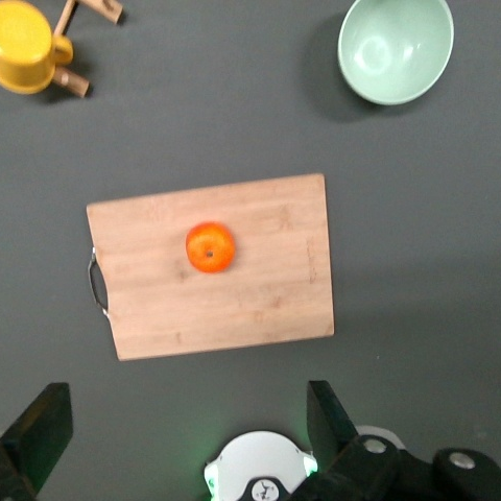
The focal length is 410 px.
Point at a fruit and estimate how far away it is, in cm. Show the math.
Location: (209, 240)
Endpoints: (210, 221), (210, 272)
Apparent size = 272 − 221 = 51 px
Physical size ≈ 6.7 cm
Distance = focal length × physical size ÷ apparent size = 410 × 6.7 ÷ 51 = 53.9 cm
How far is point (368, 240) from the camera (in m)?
0.58
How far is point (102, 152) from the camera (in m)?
0.55
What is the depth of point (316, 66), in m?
0.53
